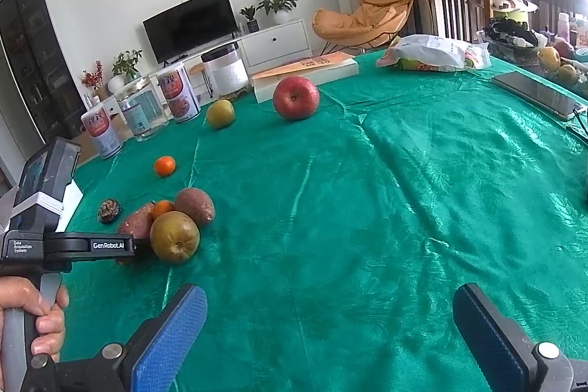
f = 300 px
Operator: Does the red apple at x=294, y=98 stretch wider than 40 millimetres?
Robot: yes
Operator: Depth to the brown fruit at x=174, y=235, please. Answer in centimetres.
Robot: It's about 25 centimetres away.
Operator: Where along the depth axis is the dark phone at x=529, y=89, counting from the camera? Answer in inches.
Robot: It's about 15 inches away.
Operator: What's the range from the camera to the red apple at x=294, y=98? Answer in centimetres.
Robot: 41 centimetres from the camera.
